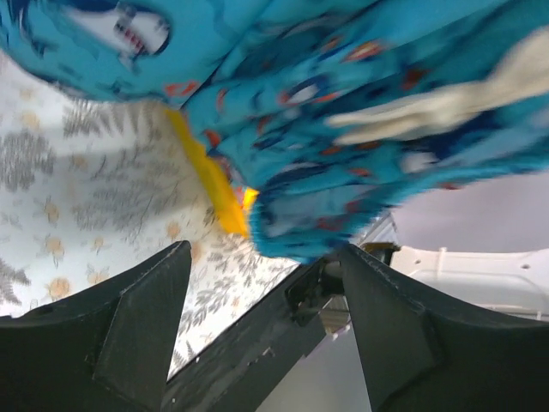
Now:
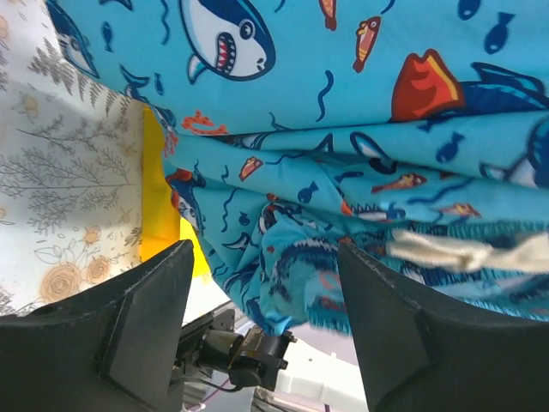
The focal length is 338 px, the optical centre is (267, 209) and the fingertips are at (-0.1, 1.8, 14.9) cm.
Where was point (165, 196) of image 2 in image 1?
[211, 174]
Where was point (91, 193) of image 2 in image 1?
[156, 199]
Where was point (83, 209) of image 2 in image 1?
[156, 213]
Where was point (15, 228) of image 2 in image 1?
[113, 249]
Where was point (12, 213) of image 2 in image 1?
[106, 239]
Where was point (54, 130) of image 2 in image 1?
[104, 168]
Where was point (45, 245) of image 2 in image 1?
[141, 251]
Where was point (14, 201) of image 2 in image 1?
[103, 231]
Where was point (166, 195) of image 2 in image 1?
[212, 172]
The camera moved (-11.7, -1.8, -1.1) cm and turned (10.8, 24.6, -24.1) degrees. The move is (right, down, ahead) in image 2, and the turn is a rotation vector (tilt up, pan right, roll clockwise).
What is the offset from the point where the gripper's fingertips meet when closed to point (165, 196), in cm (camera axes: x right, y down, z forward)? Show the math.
Same point in image 1: (211, 174)
Lens distortion: small
Corrected for the turn = (211, 174) rotated by (-10.8, -24.6, 24.1) degrees = (55, 179)
Parallax in x = 55 - 165 = -110 px
Pixels from centre = 55 - 267 = -212 px
Depth = (focal length * move right - pixels from centre * move ahead) / parallax = (338 * (-11.7) - (-212) * (-1.1)) / (-110) = (-3954.6 - 233.2) / (-110) = -4187.8 / (-110) = 38.1 cm
Right of the camera = (x - centre x) * depth / focal length = (165 - 267) * 38.1 / 338 = -11.5 cm
Down from the camera = (y - centre y) * depth / focal length = (196 - 209) * 38.1 / 338 = -1.5 cm
Offset = (right, down, depth) - fingertips = (-11.5, -1.5, 38.1) - (-0.1, 1.8, 14.9) = (-11.4, -3.3, 23.2) cm
Is that point where the fingertips would close? no
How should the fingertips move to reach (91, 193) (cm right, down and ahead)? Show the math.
Same point in image 1: (156, 199)
Lens distortion: small
Corrected for the turn = (156, 199) rotated by (-10.8, -24.6, 24.1) degrees = (-36, 175)
Parallax in x = -36 - 91 = -127 px
Pixels from centre = -36 - 267 = -303 px
Depth = (focal length * move right - pixels from centre * move ahead) / parallax = (338 * (-11.7) - (-303) * (-1.1)) / (-127) = (-3954.6 - 333.3) / (-127) = -4287.9 / (-127) = 33.8 cm
Right of the camera ~ -17.9 cm
Down from the camera ~ -1.6 cm
Offset = (right, down, depth) - fingertips = (-17.9, -1.6, 33.8) - (-0.1, 1.8, 14.9) = (-17.8, -3.4, 18.9) cm
Is that point where the fingertips would close? no
